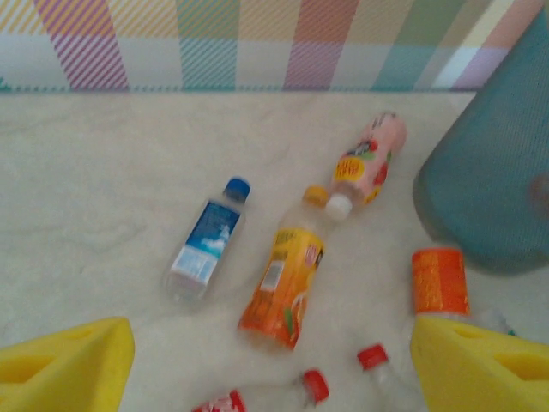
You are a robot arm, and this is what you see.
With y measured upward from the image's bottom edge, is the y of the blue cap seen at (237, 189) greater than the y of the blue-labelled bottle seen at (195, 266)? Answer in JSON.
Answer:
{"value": "yes"}
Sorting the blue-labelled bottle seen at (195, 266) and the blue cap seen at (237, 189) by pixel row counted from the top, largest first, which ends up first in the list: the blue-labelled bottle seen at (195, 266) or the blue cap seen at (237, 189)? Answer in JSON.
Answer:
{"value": "the blue-labelled bottle"}
